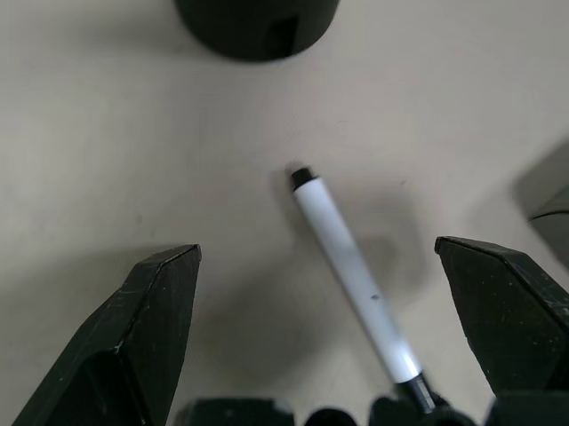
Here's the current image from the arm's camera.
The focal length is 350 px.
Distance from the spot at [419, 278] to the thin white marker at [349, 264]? 0.029 metres
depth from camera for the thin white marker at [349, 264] 0.113 metres
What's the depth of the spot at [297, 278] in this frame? 0.122 metres
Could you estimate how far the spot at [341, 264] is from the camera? 0.114 metres
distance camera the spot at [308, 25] 0.123 metres
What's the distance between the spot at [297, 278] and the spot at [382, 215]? 0.039 metres
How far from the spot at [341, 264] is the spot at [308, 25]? 0.085 metres
